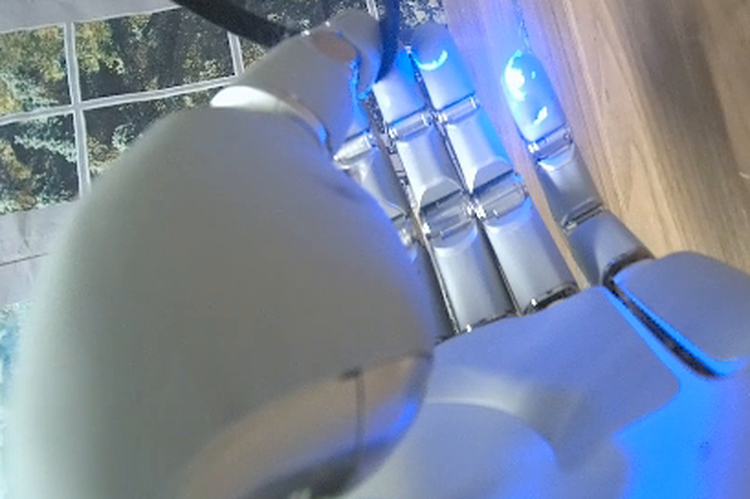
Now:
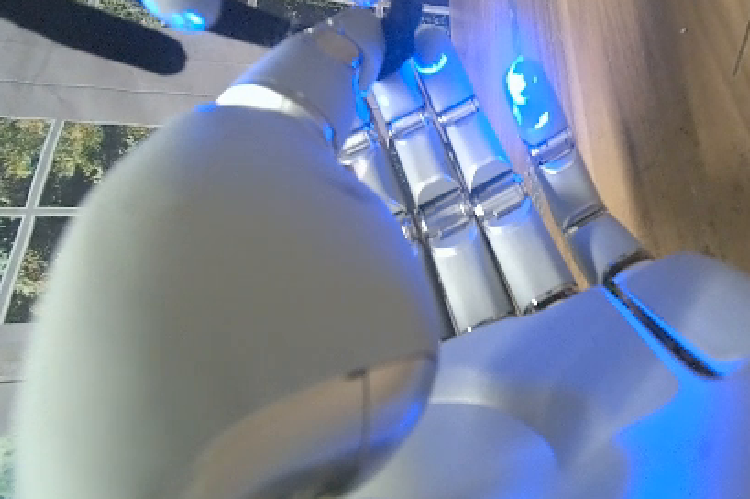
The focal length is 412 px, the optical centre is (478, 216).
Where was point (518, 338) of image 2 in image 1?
moved
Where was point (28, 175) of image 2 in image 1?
[63, 76]
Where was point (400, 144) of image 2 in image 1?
moved
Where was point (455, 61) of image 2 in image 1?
moved
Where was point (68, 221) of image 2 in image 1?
[110, 109]
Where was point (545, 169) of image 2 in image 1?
moved
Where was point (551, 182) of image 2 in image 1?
moved
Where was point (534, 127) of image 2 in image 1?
moved
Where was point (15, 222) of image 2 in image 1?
[69, 118]
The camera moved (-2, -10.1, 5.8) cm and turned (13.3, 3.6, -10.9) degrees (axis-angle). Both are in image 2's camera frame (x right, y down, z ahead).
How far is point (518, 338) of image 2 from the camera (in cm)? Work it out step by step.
In image 1: it moved, so can't triangulate
Depth by eye ≈ 7.9 cm
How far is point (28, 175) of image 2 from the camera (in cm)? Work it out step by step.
In image 1: (63, 76)
Lens distortion: small, but non-square pixels can throw off triangulation
Depth by eye ≈ 47.8 cm
